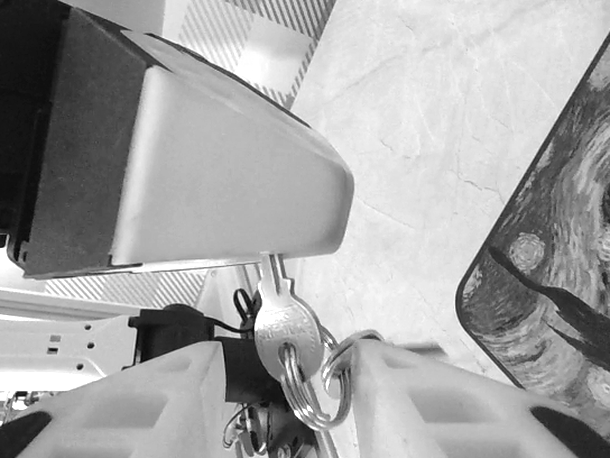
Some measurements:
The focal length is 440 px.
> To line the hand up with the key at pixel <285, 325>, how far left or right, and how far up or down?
0.0 in to the left, 0.4 in up
